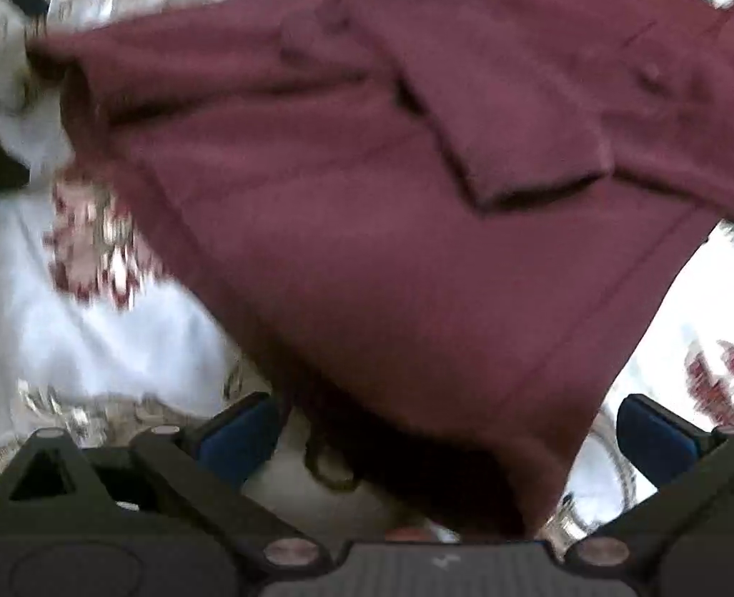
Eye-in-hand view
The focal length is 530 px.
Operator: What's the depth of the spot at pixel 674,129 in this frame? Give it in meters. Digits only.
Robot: 0.282
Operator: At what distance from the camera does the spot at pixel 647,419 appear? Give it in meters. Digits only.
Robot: 0.109
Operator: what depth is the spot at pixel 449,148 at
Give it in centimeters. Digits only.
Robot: 25.0
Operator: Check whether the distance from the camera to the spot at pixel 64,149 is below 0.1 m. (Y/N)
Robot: N.
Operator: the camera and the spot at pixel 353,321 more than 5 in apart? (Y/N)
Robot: Y.
